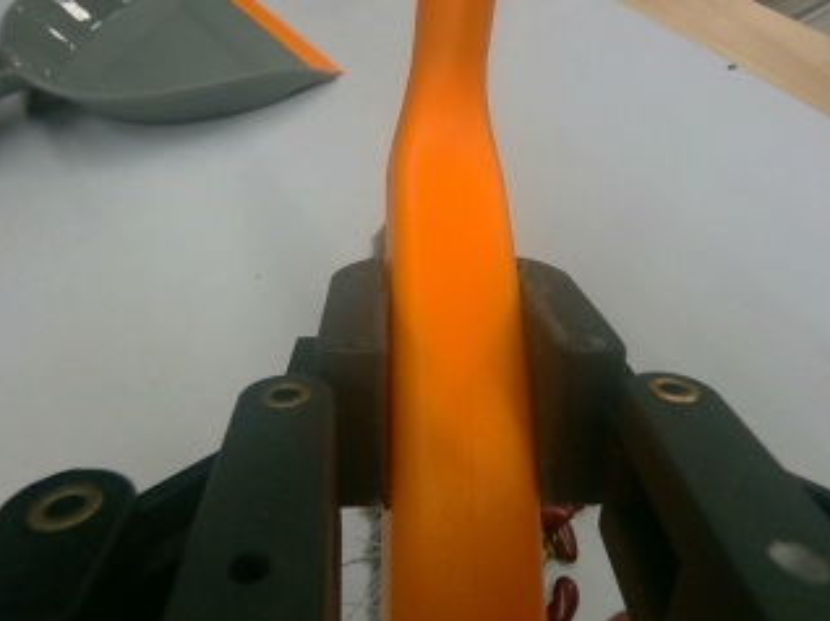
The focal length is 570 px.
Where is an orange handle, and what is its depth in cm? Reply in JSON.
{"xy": [463, 564], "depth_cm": 7.6}
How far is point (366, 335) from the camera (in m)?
0.080
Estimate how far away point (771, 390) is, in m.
0.212
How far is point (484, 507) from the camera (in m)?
0.079
